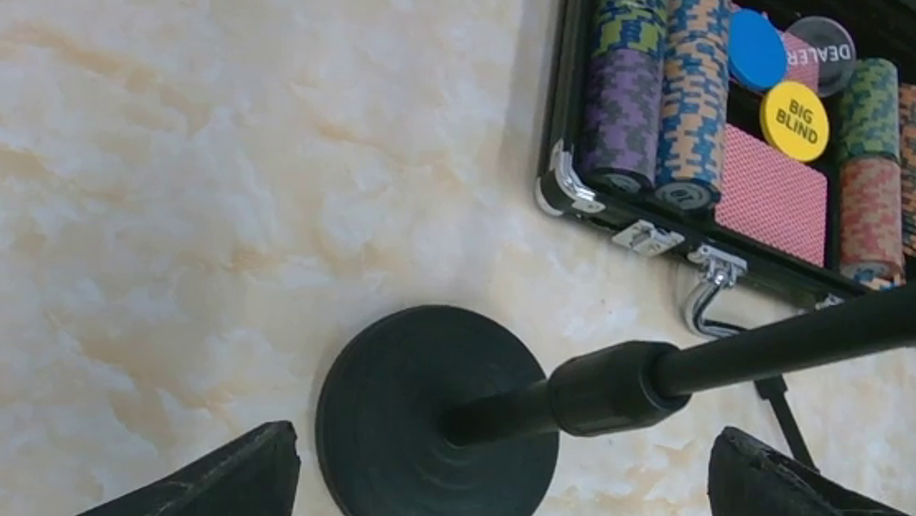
**How far apart are the fingertips and the stand at (x=442, y=417), in inches?**
5.8 inches

